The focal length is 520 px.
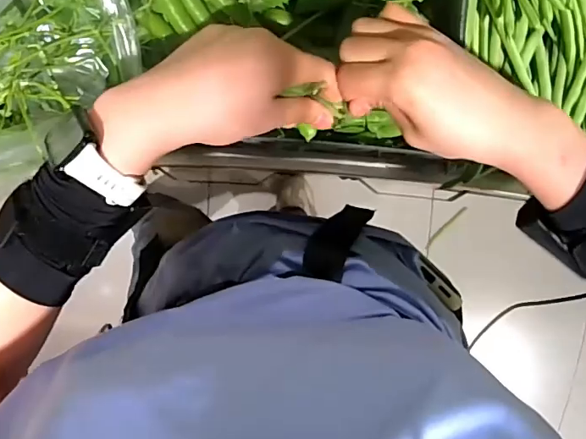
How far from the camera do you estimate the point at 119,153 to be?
0.266m

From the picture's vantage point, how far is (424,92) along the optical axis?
274mm

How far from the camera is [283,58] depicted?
28.6 centimetres

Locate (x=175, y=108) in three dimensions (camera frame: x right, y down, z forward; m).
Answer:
(-0.061, -0.061, 0.274)

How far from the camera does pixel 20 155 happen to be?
29.9 centimetres

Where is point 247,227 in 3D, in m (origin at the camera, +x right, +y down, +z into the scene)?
(-0.038, 0.007, 0.436)

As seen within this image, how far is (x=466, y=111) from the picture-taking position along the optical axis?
0.905ft

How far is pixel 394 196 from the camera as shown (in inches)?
52.56

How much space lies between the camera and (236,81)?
0.918 ft

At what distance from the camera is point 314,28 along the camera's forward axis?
399mm

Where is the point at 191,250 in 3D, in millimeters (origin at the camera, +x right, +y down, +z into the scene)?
(-84, 25, 422)

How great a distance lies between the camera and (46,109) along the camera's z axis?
1.146ft
